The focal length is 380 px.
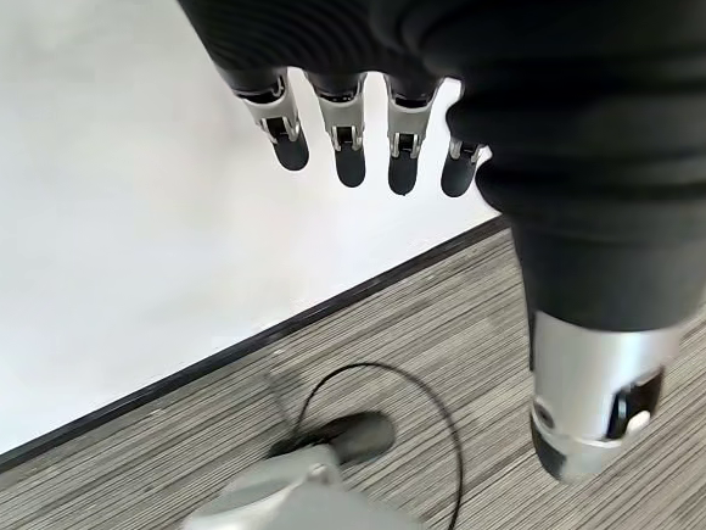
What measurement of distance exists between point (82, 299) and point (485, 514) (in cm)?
59.9

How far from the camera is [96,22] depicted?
209 mm

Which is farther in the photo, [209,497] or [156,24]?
[209,497]

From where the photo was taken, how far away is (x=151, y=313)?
438 millimetres

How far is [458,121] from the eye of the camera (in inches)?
2.46

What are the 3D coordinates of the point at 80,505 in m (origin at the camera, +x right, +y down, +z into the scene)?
(-0.363, 0.322, 0.525)

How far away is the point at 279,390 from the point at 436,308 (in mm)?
293

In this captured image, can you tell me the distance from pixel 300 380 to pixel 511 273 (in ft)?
1.383

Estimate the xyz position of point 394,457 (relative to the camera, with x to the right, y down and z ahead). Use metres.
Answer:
(0.065, 0.296, 0.578)

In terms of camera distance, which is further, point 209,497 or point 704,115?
point 209,497

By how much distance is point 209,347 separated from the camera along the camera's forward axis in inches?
23.05

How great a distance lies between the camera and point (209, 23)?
0.248 ft

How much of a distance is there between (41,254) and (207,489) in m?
0.401

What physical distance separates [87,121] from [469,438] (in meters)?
0.612

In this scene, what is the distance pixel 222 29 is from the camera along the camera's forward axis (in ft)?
0.251

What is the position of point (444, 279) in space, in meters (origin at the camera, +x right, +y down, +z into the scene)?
(0.166, 0.026, 0.678)

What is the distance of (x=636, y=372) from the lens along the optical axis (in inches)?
2.61

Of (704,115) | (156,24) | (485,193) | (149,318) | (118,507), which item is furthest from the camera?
(118,507)

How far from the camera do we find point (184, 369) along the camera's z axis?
0.589 m

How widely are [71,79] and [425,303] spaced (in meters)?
0.546

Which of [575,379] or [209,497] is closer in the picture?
[575,379]

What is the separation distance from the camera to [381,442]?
583mm

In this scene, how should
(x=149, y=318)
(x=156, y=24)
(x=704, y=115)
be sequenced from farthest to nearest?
1. (x=149, y=318)
2. (x=156, y=24)
3. (x=704, y=115)
